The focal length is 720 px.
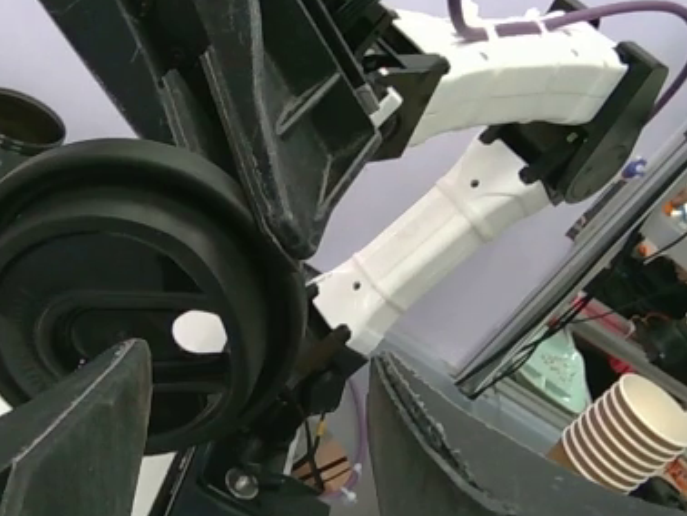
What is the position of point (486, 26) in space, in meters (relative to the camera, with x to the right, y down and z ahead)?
(0.079, -0.129, 0.411)

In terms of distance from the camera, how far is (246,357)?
0.159 metres

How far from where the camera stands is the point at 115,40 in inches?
7.92

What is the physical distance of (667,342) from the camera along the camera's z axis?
142.4cm

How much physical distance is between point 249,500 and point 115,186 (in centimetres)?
48.1

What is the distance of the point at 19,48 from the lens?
0.838 m

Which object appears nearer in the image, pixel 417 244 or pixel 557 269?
pixel 417 244

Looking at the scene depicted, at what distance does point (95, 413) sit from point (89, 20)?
0.139 metres

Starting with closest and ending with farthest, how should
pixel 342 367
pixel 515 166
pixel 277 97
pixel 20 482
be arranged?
pixel 20 482
pixel 277 97
pixel 515 166
pixel 342 367

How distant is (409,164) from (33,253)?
2.406ft

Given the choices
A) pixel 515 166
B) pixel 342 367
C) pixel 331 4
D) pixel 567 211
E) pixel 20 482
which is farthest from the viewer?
pixel 567 211

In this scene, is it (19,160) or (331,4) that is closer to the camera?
(331,4)

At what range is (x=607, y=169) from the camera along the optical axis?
540 millimetres

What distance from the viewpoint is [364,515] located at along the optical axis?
0.669 m

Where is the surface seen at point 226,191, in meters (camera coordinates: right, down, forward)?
(-0.027, -0.015, 0.163)

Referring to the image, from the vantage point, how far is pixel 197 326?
167 millimetres

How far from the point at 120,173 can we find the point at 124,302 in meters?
0.029

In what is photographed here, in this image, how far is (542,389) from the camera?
1.064 meters

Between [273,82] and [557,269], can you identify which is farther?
[557,269]

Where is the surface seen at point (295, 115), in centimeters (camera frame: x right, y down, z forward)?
(-1.4, -4.0, 20.2)

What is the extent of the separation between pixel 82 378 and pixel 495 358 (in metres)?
0.837

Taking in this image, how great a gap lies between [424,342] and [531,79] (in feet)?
1.872

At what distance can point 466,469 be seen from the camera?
0.084 m
